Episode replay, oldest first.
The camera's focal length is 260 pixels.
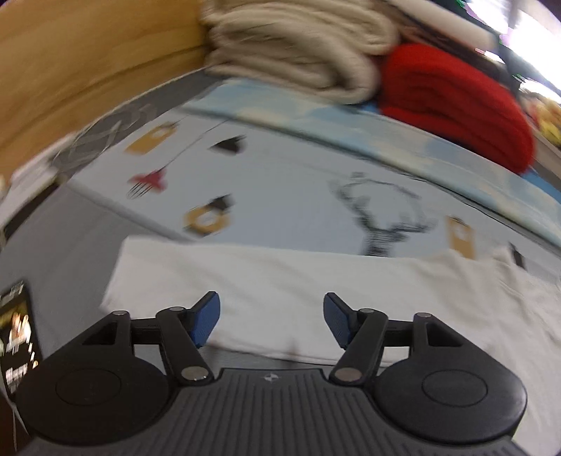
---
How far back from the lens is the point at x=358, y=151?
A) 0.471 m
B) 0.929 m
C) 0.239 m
A)

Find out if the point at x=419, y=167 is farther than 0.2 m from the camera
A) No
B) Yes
B)

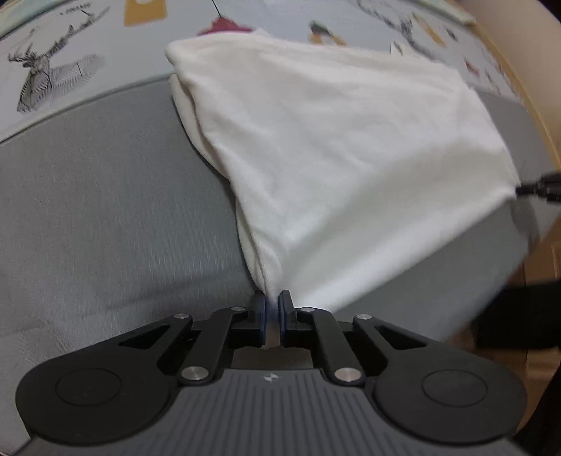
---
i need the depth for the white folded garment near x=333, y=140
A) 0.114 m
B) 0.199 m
B)

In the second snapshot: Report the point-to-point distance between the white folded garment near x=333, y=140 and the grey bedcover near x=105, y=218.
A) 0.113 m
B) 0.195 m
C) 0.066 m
B)

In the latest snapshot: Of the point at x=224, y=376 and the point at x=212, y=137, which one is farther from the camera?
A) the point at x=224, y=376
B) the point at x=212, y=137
B)

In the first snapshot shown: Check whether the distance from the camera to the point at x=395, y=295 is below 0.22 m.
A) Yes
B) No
B)

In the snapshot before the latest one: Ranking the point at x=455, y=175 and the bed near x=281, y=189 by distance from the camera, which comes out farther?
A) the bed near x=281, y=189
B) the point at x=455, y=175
B)

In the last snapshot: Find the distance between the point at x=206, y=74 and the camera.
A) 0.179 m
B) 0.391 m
A)

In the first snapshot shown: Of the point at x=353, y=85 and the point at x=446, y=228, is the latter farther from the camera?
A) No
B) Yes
A)

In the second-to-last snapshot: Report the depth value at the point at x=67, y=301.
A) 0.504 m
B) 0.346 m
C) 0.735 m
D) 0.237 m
D)

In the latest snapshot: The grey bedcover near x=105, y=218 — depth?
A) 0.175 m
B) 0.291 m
A)

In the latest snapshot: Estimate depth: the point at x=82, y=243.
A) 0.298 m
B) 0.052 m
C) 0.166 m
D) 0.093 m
C)

